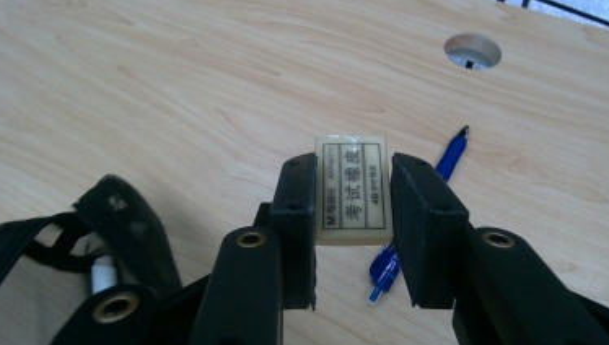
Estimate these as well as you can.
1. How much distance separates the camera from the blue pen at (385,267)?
Maybe 20.6 cm.
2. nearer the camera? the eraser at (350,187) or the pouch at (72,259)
The eraser, I think.
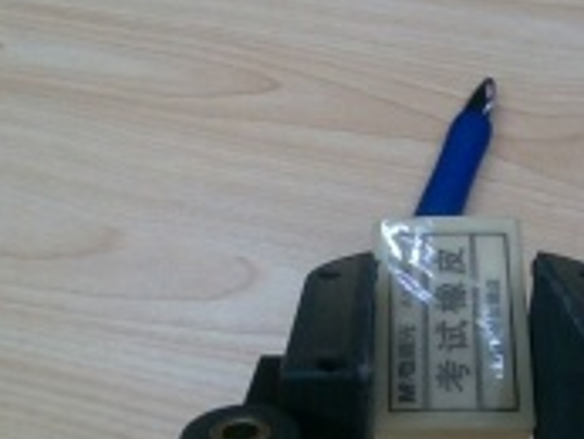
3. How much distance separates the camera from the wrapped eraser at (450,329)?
Maybe 10.4 cm.
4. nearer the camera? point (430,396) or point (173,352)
Point (430,396), I think.
